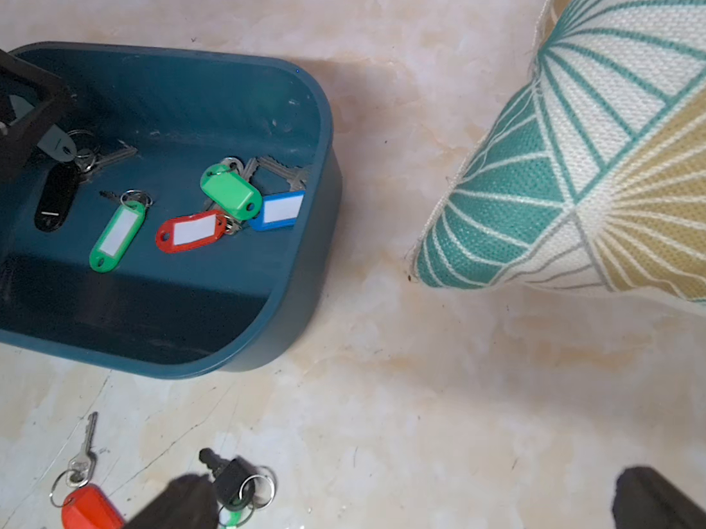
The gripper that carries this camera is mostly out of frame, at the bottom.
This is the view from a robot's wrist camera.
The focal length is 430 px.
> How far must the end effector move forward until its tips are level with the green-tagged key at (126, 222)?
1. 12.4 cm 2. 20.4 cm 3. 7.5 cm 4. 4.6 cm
2
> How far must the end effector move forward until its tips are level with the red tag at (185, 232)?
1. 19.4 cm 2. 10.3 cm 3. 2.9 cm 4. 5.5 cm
1
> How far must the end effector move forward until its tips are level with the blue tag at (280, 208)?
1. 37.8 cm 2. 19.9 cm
2
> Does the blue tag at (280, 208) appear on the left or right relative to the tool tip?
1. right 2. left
2
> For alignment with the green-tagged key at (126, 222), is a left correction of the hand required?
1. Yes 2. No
1
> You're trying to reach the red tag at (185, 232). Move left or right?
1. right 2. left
2
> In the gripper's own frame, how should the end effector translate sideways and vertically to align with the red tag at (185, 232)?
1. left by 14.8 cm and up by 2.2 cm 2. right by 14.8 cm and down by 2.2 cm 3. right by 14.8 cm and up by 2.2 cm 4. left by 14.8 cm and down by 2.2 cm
4
